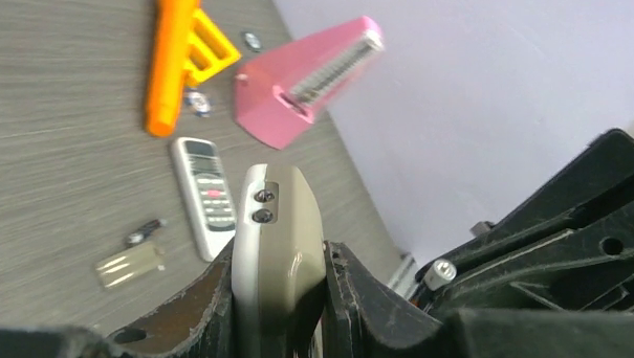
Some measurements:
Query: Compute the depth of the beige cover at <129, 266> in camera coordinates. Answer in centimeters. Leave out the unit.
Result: 36.8
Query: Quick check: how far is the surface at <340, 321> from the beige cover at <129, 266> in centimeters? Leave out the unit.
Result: 32.8
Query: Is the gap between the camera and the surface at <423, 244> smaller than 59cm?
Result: nope
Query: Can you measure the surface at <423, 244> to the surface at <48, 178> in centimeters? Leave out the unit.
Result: 67.8
